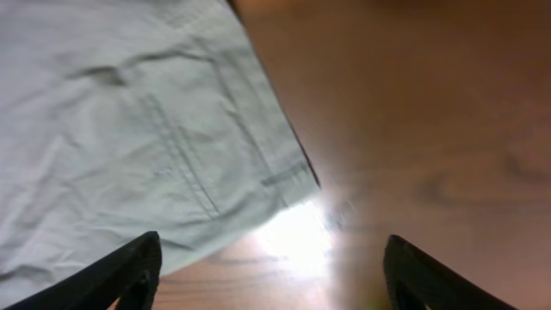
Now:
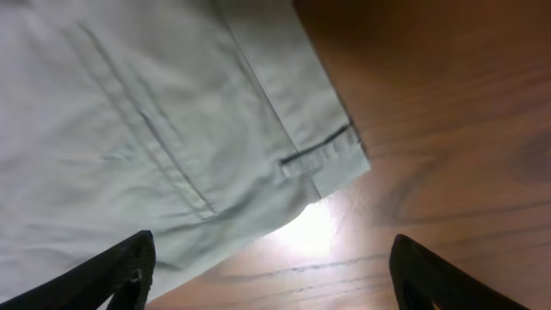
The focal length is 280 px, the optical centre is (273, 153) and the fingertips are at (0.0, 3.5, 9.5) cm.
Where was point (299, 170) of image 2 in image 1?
[274, 189]
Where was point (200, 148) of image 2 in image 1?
[213, 171]
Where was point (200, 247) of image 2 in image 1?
[208, 235]
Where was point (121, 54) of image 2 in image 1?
[171, 113]
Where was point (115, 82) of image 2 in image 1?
[165, 128]
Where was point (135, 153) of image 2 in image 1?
[173, 172]
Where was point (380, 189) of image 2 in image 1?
[329, 205]
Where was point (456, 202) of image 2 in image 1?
[381, 217]
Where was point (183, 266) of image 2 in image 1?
[196, 247]
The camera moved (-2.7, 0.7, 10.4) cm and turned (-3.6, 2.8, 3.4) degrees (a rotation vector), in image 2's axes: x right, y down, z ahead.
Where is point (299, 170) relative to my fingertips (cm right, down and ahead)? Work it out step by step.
Same point in image 1: (274, 189)
Lens distortion: small
Without the rotation = (274, 189) rotated by (3.6, -2.8, -3.4) degrees = (262, 172)
Disparity in x = 262 - 299 = -37 px
Pixels from centre = 262 - 273 = -11 px
Depth = (focal length * move right - pixels from centre * move ahead) / disparity = (280 * (-2.7) - (-11) * 10.4) / (-37) = (-756 - (-114.4)) / (-37) = -641.6 / (-37) = 17.3 cm
Right of the camera = (x - centre x) * depth / focal length = (299 - 273) * 17.3 / 280 = 1.6 cm
Down from the camera = (y - centre y) * depth / focal length = (170 - 153) * 17.3 / 280 = 1.1 cm
From the fingertips = (right, down, depth) - fingertips = (1.6, 1.1, 17.3) - (0.0, 3.5, 9.5) = (1.6, -2.4, 7.8) cm
If I closed now, would that point be between the fingertips? no
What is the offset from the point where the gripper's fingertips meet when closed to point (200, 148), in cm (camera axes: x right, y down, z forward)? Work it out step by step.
Same point in image 1: (213, 171)
Lens distortion: small
Without the rotation = (213, 171) rotated by (3.6, -2.8, -3.4) degrees = (199, 157)
Disparity in y = 157 - 148 = 9 px, too small to triangulate
Depth ~ 17.9 cm
Right of the camera = (x - centre x) * depth / focal length = (200 - 273) * 17.9 / 280 = -4.7 cm
Down from the camera = (y - centre y) * depth / focal length = (148 - 153) * 17.9 / 280 = -0.3 cm
From the fingertips = (right, down, depth) - fingertips = (-4.7, -0.3, 17.9) - (0.0, 3.5, 9.5) = (-4.7, -3.8, 8.4) cm
If I closed now, would that point be between the fingertips? no
